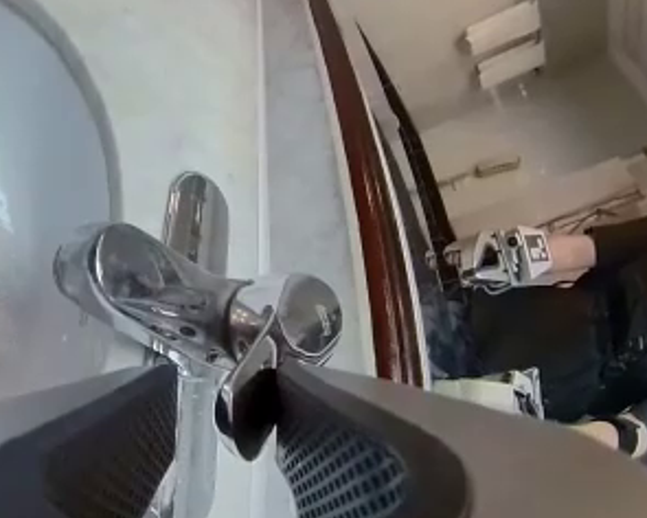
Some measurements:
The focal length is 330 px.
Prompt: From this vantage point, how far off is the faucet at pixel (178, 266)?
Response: Depth: 131 millimeters.

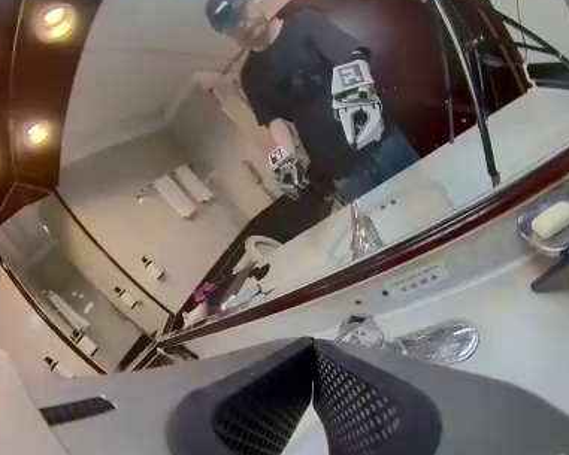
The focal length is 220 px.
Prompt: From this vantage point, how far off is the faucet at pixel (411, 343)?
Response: Depth: 282 millimeters.

